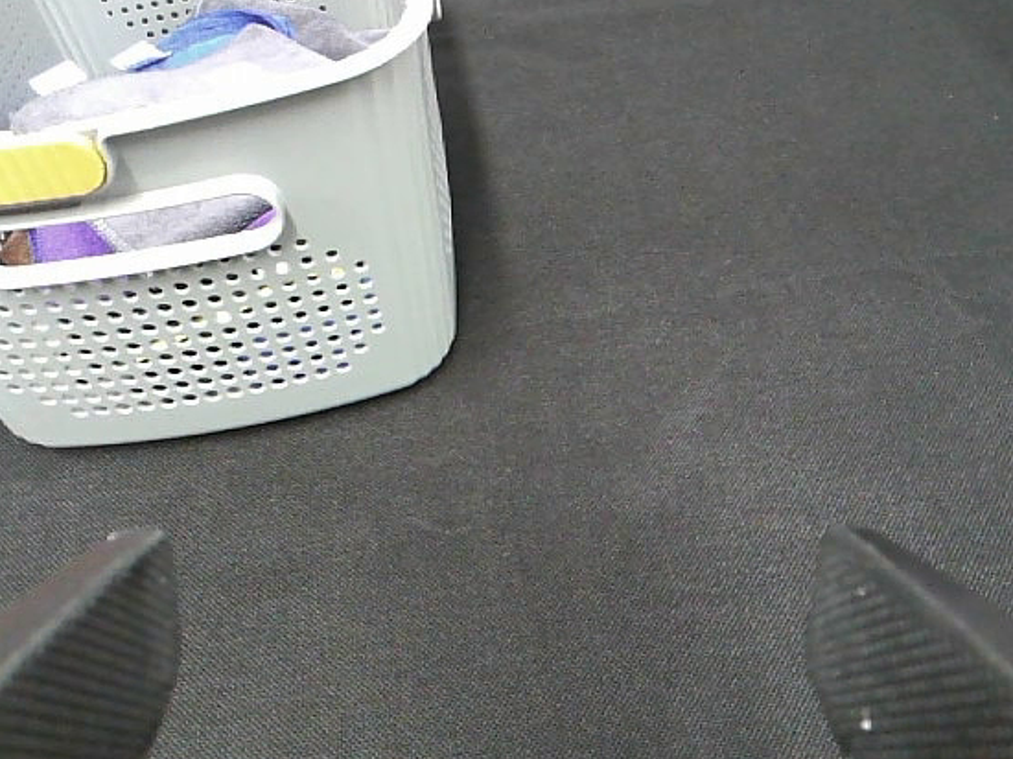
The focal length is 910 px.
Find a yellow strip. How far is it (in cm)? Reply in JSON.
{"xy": [0, 174], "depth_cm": 29.3}
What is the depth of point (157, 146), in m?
0.30
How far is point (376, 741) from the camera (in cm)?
34.1
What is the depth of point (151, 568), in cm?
10.5
